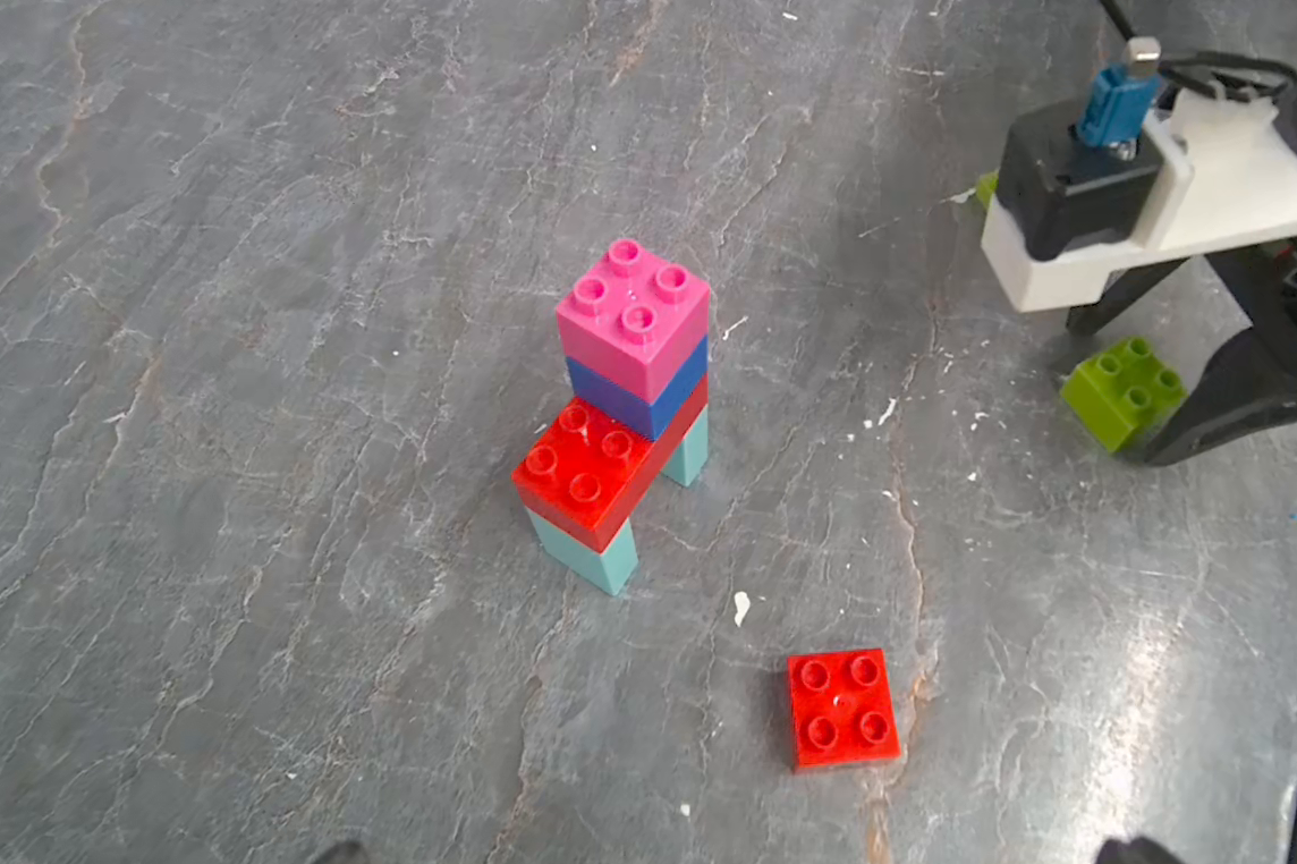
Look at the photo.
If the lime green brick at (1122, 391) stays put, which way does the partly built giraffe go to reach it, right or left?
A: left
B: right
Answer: B
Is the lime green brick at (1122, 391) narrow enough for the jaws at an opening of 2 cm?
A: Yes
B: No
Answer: B
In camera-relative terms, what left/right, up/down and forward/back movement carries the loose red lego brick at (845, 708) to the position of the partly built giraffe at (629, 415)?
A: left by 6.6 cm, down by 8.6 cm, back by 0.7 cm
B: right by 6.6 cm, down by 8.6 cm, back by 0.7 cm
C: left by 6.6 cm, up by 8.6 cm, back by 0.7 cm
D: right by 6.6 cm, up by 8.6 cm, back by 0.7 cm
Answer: C
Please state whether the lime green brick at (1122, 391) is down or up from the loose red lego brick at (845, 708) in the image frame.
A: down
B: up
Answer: B
